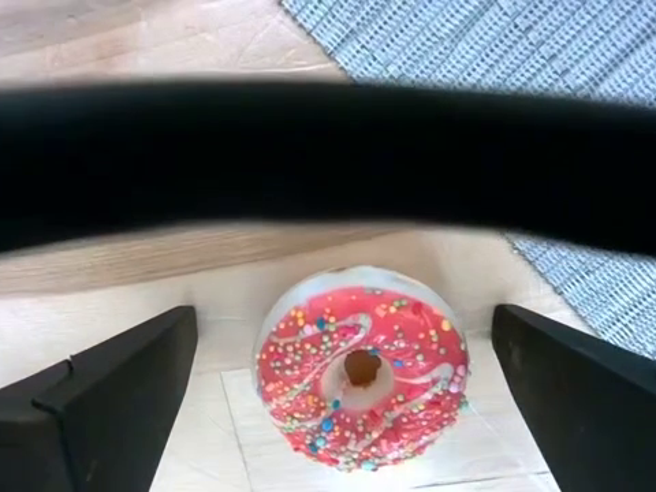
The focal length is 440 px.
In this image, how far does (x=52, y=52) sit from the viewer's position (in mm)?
96

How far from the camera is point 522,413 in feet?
0.315

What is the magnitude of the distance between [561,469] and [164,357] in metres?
0.079

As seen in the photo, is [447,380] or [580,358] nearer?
[580,358]

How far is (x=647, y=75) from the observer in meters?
0.099

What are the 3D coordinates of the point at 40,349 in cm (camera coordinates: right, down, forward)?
(-8.0, 2.9, 11.8)

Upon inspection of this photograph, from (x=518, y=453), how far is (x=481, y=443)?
0.012 m

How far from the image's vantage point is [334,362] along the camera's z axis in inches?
4.21

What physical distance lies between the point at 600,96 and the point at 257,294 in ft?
0.304

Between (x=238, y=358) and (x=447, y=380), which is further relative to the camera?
(x=238, y=358)

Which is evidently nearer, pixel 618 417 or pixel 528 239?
pixel 618 417

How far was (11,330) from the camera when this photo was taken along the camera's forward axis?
0.380ft

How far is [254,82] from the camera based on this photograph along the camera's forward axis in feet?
0.326

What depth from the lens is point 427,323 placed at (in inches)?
3.85

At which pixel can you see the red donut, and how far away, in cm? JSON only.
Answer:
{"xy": [361, 369], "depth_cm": 10.8}

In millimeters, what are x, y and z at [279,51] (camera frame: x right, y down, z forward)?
(-11, -43, 97)

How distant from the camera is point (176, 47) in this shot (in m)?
0.096

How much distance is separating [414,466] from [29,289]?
0.120 metres
